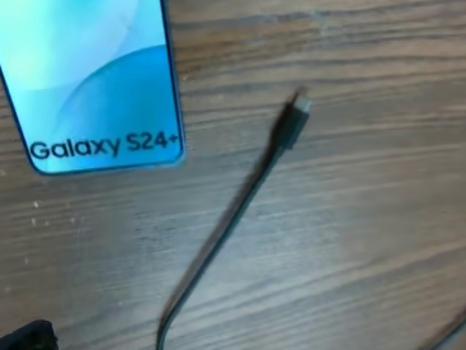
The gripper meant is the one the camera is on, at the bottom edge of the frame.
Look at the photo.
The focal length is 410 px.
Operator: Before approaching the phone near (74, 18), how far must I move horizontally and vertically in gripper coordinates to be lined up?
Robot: 7.6 centimetres to the left, then 6.4 centimetres up.
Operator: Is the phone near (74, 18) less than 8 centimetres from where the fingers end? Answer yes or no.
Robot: No.
